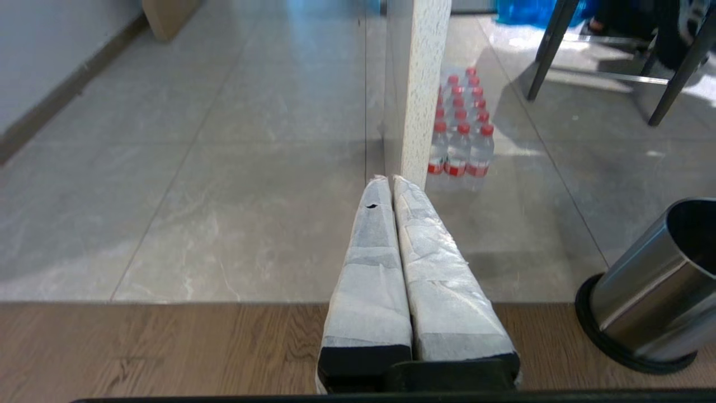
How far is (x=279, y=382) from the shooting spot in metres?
0.741

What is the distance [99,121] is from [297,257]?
105.1cm

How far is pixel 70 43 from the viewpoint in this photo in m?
1.494

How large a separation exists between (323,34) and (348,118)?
78.3 cm

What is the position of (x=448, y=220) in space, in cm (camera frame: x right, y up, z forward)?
(25.7, -2.8, 102.3)

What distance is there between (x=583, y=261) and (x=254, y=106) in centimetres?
123.6

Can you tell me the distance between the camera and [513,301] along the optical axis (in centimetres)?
85.3

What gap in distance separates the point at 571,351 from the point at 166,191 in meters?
1.156

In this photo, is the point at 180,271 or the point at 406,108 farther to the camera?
the point at 180,271

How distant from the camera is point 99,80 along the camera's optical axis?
1.597m

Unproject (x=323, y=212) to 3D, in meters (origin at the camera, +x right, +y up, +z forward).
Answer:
(-0.098, -0.007, 1.053)

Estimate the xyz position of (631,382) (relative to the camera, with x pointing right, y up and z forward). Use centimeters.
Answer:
(55.0, -34.4, 72.5)

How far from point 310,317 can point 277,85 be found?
3.527 feet

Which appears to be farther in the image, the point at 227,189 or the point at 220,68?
the point at 220,68

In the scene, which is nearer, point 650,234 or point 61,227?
point 650,234

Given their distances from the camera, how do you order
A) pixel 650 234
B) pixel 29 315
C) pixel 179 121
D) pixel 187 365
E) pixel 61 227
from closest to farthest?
pixel 650 234, pixel 187 365, pixel 29 315, pixel 61 227, pixel 179 121

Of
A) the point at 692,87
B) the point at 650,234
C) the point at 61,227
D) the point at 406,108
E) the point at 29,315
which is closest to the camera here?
the point at 406,108

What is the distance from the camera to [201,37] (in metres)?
1.903

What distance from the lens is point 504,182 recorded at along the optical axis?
43.98 inches

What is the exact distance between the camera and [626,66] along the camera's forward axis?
5.256 feet

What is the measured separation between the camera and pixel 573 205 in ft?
3.433

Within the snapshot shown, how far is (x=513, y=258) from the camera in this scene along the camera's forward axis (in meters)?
0.932

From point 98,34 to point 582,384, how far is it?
2184 mm
